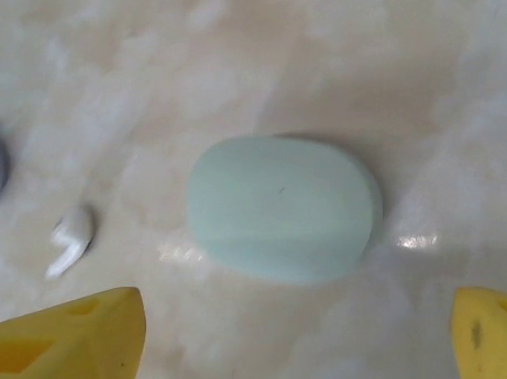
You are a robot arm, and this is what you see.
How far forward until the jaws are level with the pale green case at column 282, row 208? 3.2 cm
